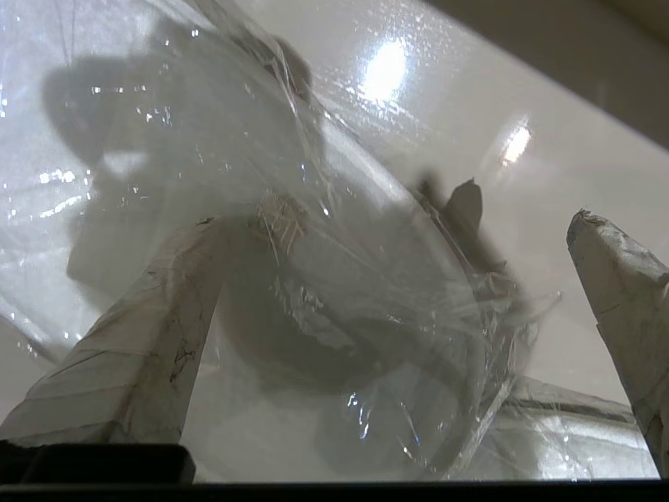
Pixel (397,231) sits 15.8 centimeters from the camera.
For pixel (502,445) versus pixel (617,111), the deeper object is pixel (502,445).
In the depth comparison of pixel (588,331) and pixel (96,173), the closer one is pixel (96,173).
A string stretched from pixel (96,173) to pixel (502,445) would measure 18.5 centimeters.
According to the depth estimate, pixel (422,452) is 17.9 centimeters from the camera.
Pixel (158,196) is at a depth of 14.7 centimeters.
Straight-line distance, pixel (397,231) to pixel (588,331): 10.1 centimeters.
